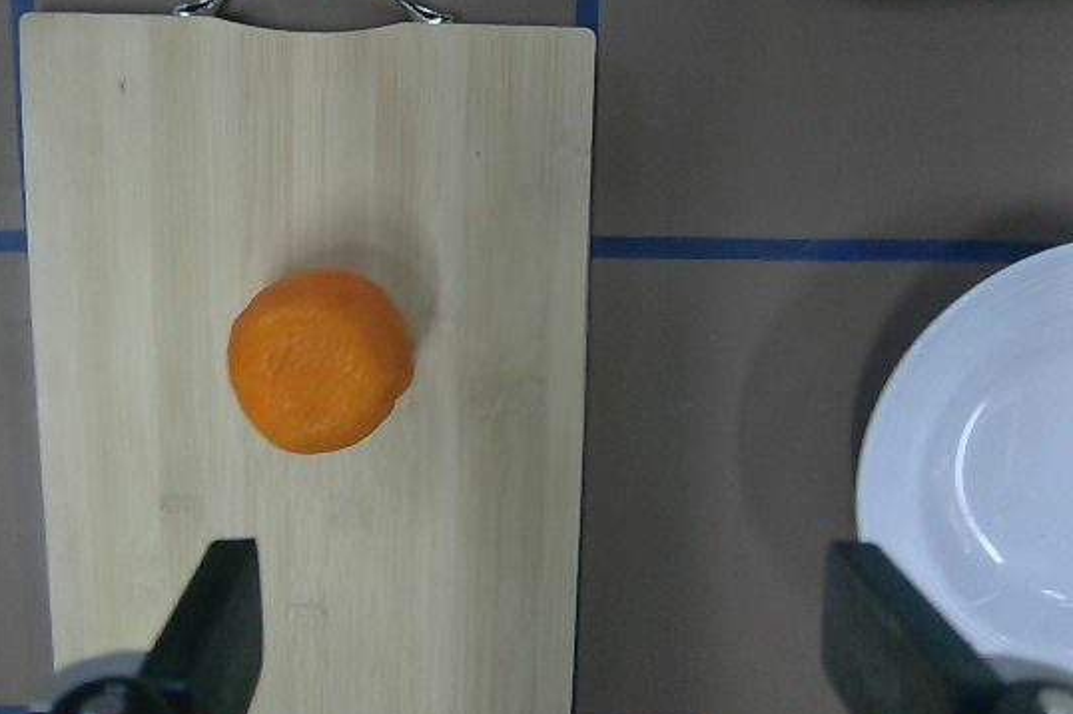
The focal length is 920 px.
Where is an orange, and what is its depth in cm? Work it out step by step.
Position in the image: (320, 359)
Edge pixels: (250, 420), (389, 297)
Size in the image = sqrt((389 - 250)^2 + (420 - 297)^2) = 186 px
Real size: about 7.2 cm
Distance = focal length * real size / size in the image = 920 * 7.2 / 186 = 35.6 cm
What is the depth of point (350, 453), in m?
0.412
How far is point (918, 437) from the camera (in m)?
0.402
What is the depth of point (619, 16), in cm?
39.2
